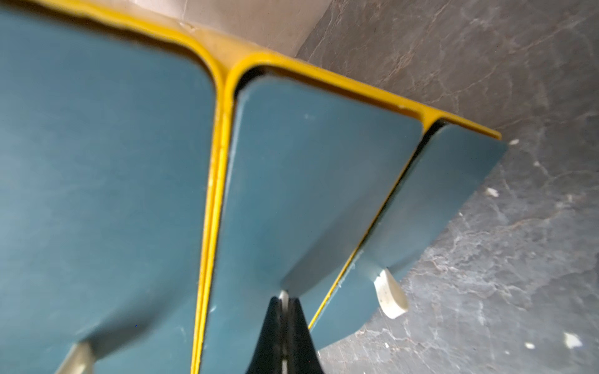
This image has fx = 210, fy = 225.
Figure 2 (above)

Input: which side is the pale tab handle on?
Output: right
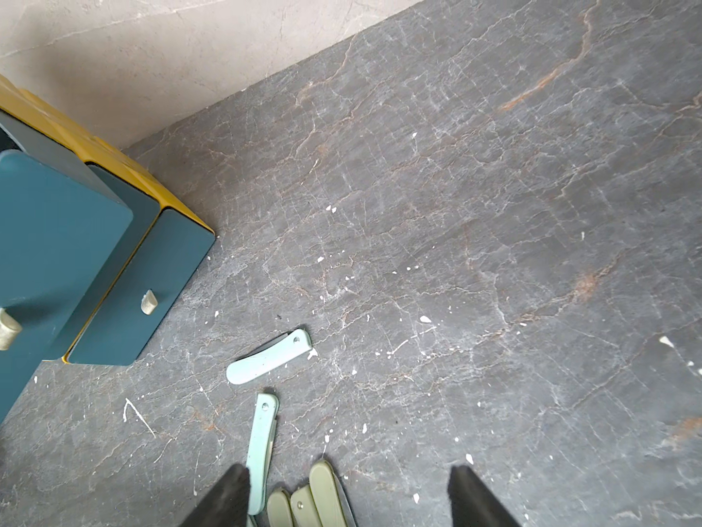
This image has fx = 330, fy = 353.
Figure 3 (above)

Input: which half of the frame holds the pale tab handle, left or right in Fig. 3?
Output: left
